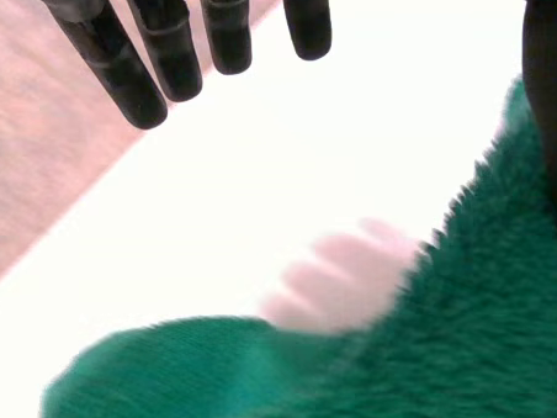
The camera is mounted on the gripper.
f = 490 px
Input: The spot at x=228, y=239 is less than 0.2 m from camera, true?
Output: no
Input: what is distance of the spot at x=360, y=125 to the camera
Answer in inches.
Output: 16.3 in
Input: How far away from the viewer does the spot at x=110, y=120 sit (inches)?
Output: 22.3 in
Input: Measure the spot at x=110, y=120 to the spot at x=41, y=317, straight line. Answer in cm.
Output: 23.2 cm
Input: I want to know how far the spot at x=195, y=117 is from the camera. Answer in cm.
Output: 54.7 cm
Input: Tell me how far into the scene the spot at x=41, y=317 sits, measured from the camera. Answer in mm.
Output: 449 mm
